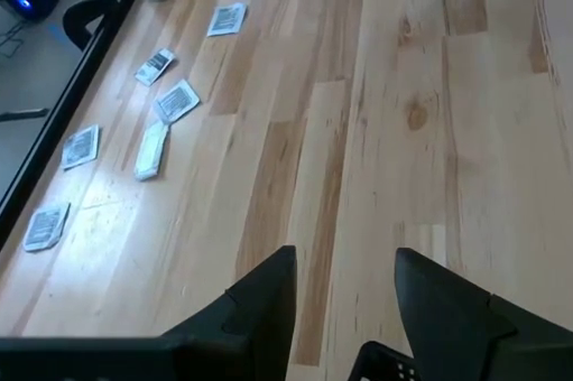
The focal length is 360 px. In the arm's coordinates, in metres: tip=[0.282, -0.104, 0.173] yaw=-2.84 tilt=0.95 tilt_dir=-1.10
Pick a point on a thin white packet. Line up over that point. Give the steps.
Thin white packet: pixel (44, 231)
Where the gripper would land: (385, 349)
Gap right in the image ≈ -0.376 m
Gap up in the image ≈ 0.158 m
Image right, in the arm's axes = (cos(yaw), sin(yaw)) = (cos(-2.84), sin(-2.84)) = (-0.955, -0.297)
Image up, in the arm's axes = (-sin(yaw), cos(yaw)) = (0.297, -0.955)
Move = gap right * image right + gap up * image up = -0.376 * (-0.955, -0.297) + 0.158 * (0.297, -0.955) = (0.406, -0.039) m
New position = tip + move = (0.282, -0.104) + (0.406, -0.039) = (0.688, -0.143) m
Distance to move = sqrt(0.406^2 + (-0.039)^2) = 0.408 m
Already lined up (within 0.02 m)? 0.408 >= 0.02, so no
